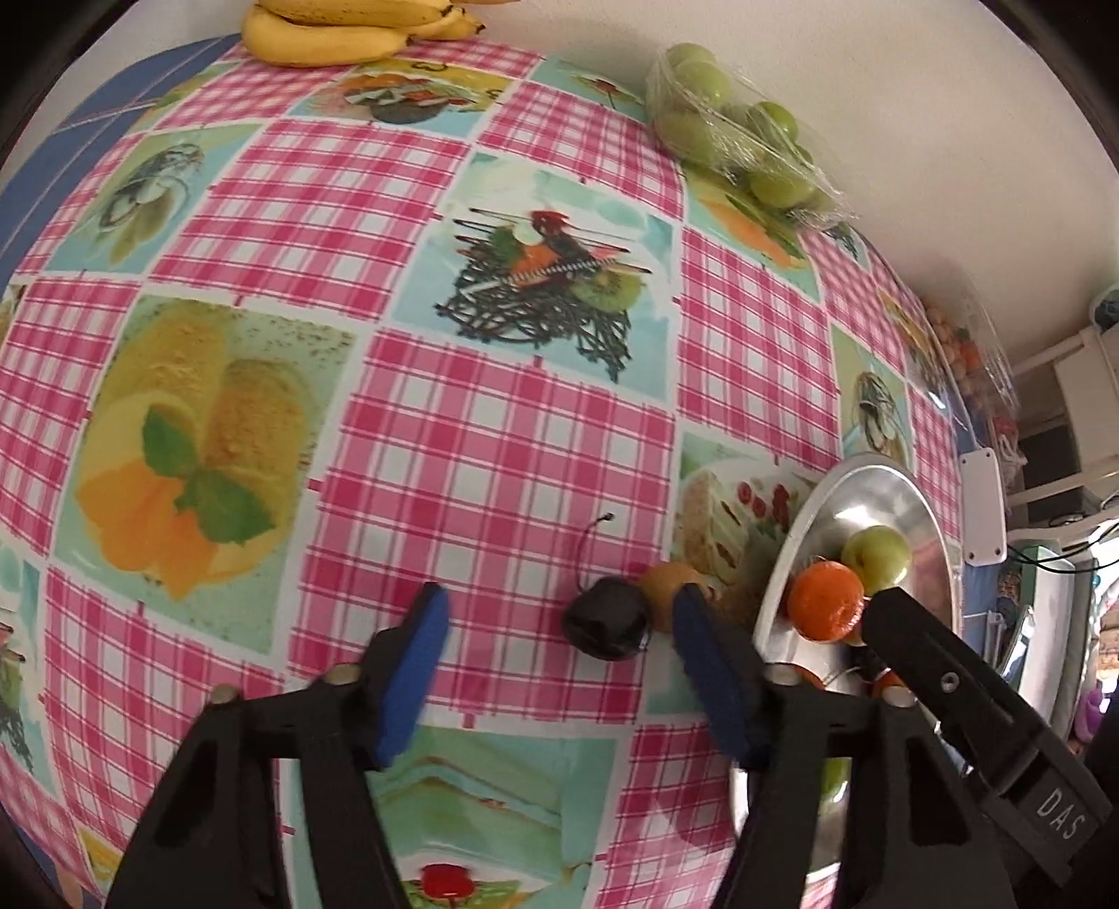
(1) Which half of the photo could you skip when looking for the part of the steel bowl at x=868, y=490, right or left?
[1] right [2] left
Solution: 2
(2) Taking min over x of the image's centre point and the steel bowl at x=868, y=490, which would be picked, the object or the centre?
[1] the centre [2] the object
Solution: 1
